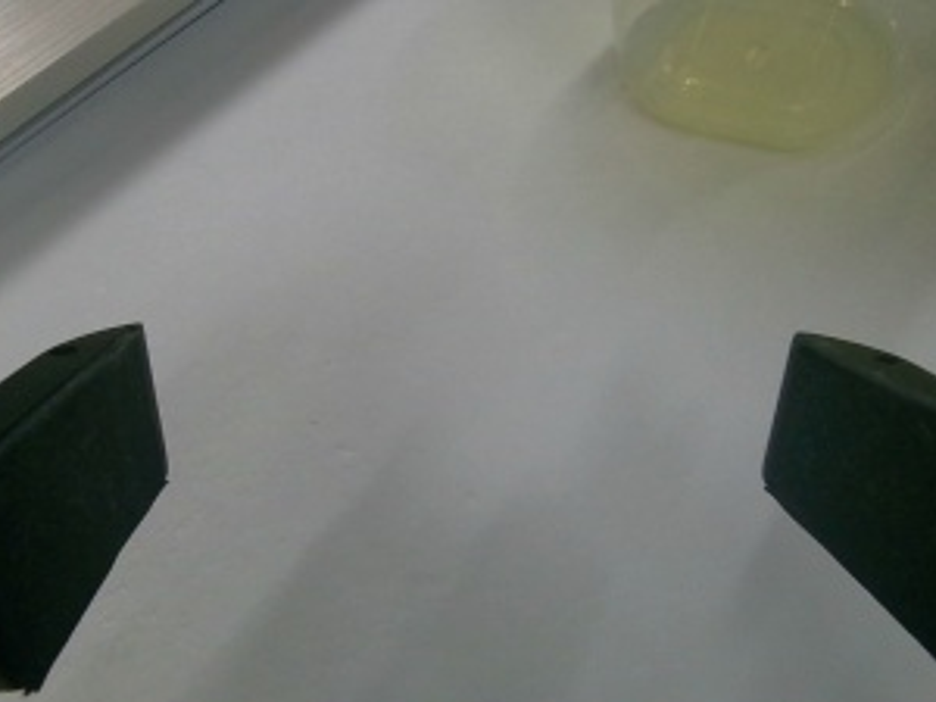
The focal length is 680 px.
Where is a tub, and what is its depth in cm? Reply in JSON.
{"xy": [756, 73], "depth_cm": 18.5}
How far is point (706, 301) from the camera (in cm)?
15.1
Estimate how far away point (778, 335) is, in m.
0.145
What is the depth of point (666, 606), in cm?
12.1
